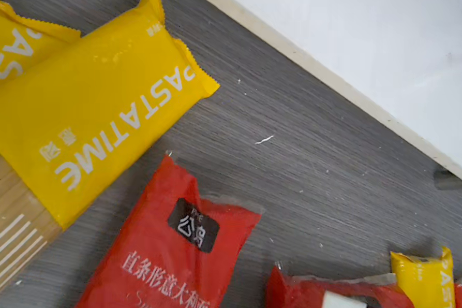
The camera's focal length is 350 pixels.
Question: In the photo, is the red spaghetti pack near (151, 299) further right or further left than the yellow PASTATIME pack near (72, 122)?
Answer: Right.

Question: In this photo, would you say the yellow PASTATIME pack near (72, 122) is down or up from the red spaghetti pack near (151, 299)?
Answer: Up.

